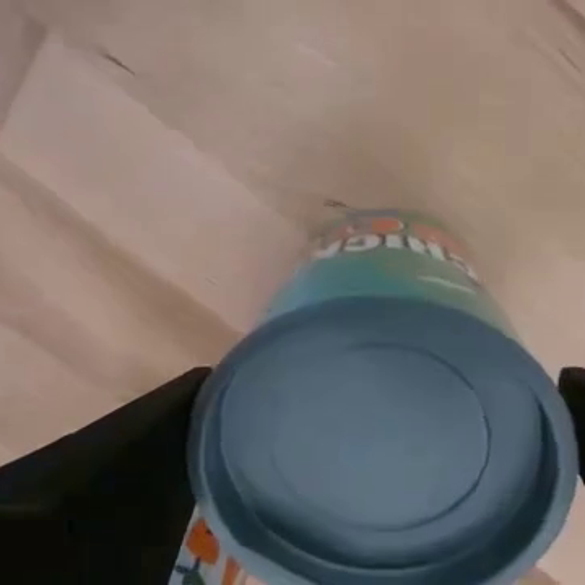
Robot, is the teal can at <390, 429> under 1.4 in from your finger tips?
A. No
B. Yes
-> B
